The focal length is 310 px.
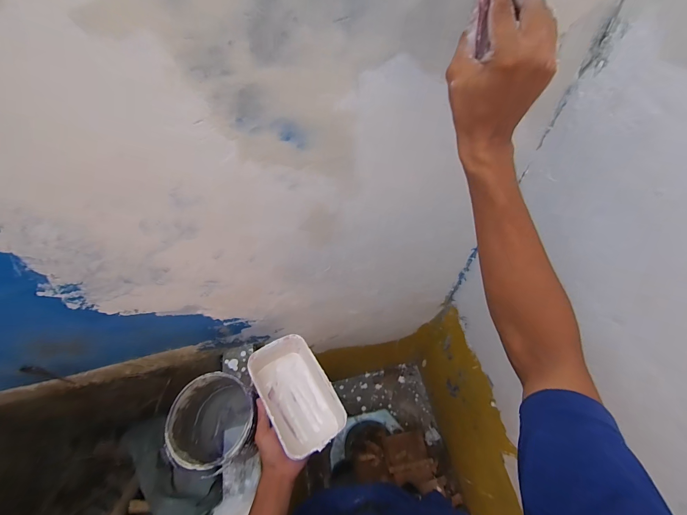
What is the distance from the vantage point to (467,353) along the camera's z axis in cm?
92.4

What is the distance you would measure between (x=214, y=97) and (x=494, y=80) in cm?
27.9

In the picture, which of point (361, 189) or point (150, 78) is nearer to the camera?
point (150, 78)

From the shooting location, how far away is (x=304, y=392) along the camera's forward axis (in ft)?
1.895

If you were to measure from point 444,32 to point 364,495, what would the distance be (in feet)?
2.370

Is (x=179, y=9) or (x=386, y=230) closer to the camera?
(x=179, y=9)

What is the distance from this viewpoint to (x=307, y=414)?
0.555 metres

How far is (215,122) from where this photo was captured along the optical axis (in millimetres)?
357

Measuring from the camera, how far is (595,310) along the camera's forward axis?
18.52 inches

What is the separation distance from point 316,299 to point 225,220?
0.374 metres

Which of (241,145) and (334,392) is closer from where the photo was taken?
(241,145)

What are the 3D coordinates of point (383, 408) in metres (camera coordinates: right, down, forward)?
(0.193, 0.738, 1.488)

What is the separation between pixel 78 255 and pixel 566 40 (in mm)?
737

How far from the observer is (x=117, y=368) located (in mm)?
865

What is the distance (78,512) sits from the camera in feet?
3.622

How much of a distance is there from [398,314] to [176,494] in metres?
0.879

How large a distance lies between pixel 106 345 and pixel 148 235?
1.692 ft

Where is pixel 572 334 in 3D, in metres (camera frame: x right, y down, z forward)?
(0.225, 0.076, 0.301)

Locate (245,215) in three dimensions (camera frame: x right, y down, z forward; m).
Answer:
(-0.151, -0.064, 0.469)

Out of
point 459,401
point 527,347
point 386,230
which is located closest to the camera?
point 527,347

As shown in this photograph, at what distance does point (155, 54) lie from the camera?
29.4cm

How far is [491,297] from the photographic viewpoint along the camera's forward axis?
343mm

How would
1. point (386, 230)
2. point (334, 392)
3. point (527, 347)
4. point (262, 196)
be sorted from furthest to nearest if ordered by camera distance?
point (386, 230), point (334, 392), point (262, 196), point (527, 347)
